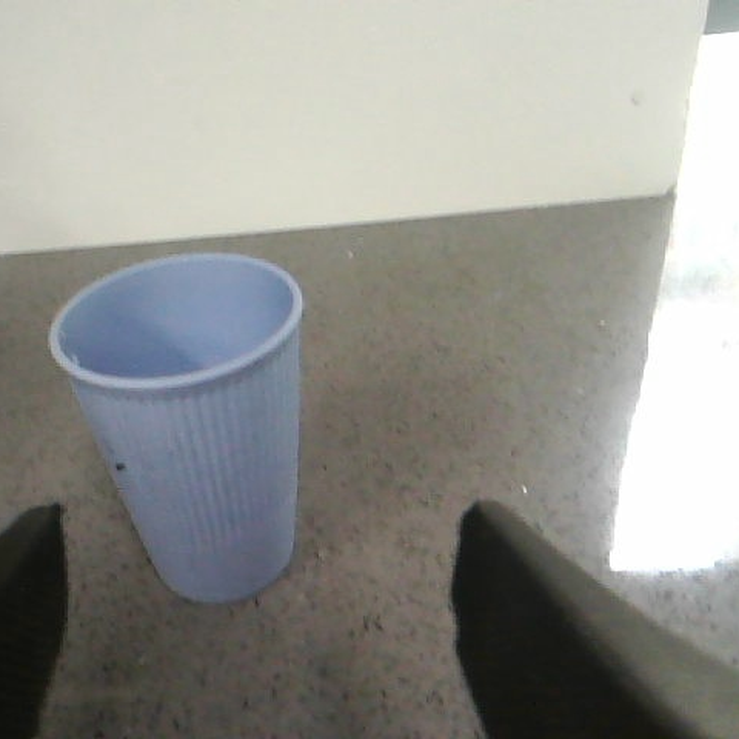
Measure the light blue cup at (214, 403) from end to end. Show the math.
Actual size ≈ 12.3 cm
Edge pixels: (147, 262), (289, 558)
Size in pixels = √((289 − 147)² + (558 − 262)²) = 328 px
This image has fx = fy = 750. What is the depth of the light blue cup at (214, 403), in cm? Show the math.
Depth = focal length × actual size ÷ size in pixels = 750 × 12.3 ÷ 328 = 28.1 cm
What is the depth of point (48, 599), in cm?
8.5
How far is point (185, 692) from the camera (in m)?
0.250
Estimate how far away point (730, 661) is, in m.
0.238
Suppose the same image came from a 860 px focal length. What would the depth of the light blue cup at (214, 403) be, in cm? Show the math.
Depth = focal length × actual size ÷ size in pixels = 860 × 12.3 ÷ 328 = 32.2 cm
